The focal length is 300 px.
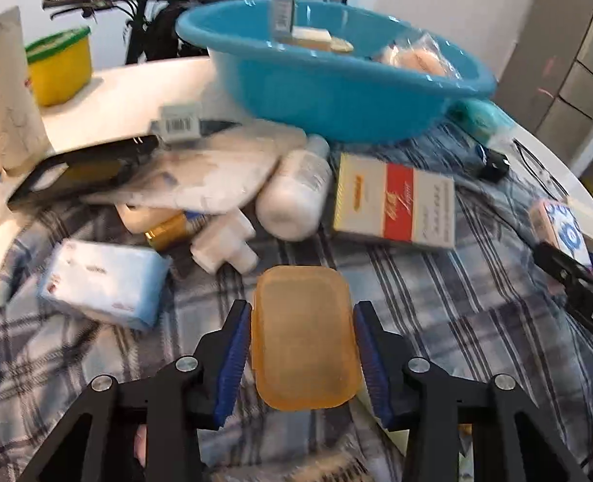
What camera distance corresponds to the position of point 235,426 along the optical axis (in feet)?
0.402

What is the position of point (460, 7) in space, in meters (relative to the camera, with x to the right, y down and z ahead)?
(0.840, -1.196, 0.988)

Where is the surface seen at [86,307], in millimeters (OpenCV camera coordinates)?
(-112, 37, 127)

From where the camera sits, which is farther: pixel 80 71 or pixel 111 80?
pixel 111 80

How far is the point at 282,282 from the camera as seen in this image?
117 millimetres

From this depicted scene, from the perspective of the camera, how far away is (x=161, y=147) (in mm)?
195

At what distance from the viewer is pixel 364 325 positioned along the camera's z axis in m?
0.098

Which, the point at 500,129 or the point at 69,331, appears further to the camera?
the point at 500,129

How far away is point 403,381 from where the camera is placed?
7.1 cm

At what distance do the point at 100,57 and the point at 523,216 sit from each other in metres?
1.463

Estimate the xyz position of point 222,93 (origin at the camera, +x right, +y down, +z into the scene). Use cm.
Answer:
(-8.5, -16.6, 30.1)

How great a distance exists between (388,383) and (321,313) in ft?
0.152

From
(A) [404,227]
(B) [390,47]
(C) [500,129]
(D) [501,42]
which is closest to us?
(A) [404,227]

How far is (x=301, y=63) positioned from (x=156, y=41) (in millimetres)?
944

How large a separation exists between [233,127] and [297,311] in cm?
19.0

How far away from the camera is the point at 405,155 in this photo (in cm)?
27.0

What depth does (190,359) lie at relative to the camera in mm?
78

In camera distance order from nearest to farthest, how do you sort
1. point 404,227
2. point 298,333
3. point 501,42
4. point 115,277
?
point 298,333 < point 115,277 < point 404,227 < point 501,42

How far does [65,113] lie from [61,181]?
184 millimetres

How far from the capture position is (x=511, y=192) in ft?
0.893

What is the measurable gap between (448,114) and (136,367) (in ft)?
1.442

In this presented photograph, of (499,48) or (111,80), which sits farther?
(499,48)

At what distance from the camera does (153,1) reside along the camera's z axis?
0.438 meters
